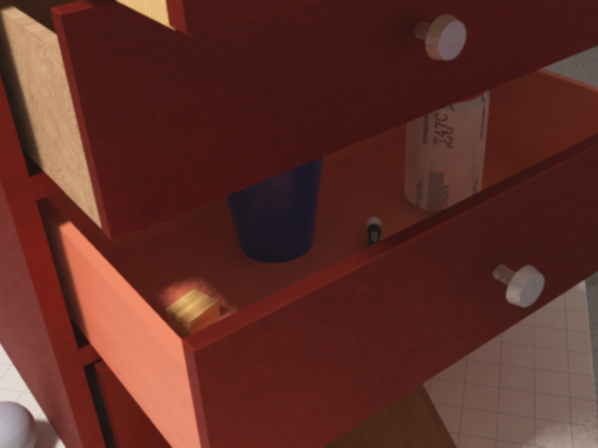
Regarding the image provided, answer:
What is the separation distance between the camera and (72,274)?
527 mm

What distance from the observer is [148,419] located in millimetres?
613

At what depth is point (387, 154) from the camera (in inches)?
30.54

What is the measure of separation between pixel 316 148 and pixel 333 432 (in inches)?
6.89

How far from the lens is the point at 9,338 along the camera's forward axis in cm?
72.6

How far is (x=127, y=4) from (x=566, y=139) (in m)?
0.51

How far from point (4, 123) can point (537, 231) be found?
0.35m

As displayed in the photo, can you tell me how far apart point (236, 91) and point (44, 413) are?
0.45m

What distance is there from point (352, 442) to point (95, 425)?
224 millimetres

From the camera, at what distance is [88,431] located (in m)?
0.60

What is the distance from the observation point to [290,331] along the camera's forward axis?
0.40 metres

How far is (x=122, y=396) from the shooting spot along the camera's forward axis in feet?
1.92

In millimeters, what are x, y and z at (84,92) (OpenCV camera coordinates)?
(-102, -63, 364)

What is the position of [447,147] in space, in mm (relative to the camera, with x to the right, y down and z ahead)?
(124, -64, 634)

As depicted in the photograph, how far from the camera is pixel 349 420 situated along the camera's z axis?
18.58 inches

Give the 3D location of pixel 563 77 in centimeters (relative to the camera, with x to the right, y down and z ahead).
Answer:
(23.4, -13.0, 67.0)

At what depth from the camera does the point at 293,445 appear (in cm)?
44.7
